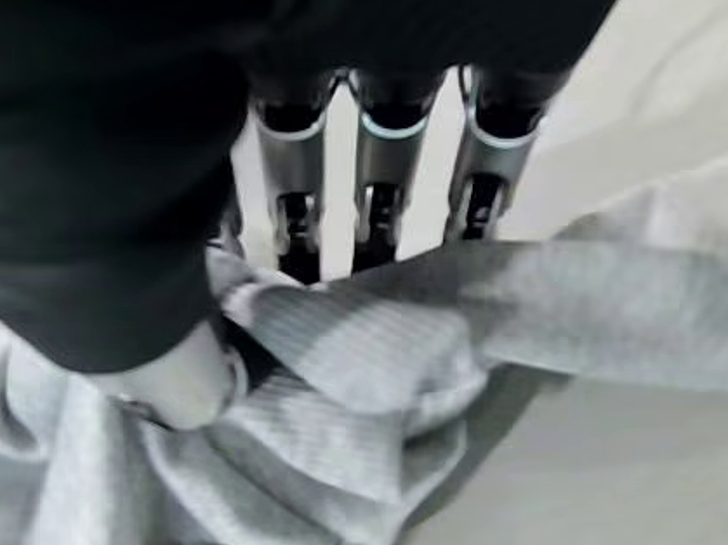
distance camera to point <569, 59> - 3.4 in
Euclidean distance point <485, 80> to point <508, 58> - 1.1 in
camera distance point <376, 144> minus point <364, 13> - 2.6 in
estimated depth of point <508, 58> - 3.3 in
